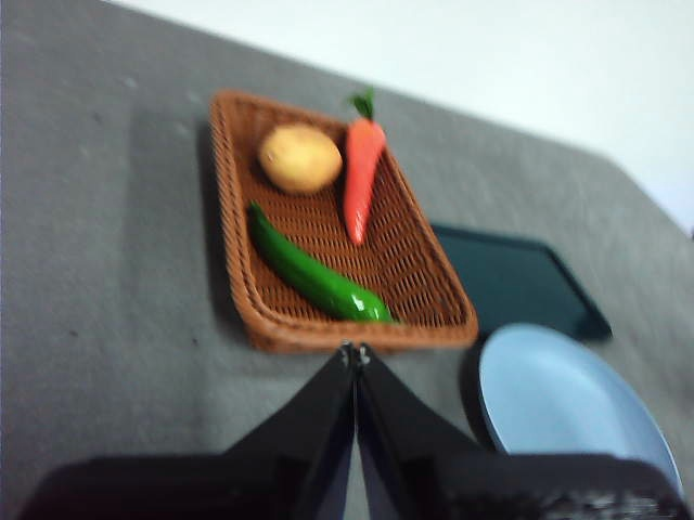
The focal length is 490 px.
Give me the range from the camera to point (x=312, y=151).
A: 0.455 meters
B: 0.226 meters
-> A
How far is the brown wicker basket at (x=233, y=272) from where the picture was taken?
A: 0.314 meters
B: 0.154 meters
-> A
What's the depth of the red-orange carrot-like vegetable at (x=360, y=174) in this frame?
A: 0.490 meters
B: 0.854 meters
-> A
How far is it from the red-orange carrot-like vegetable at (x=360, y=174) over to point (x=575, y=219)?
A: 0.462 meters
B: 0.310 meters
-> A
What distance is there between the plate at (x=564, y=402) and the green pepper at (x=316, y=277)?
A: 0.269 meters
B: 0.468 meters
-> A
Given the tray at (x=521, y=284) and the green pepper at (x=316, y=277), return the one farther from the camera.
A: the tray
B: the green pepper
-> A
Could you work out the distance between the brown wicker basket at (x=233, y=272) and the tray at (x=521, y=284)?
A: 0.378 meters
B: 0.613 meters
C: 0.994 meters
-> A
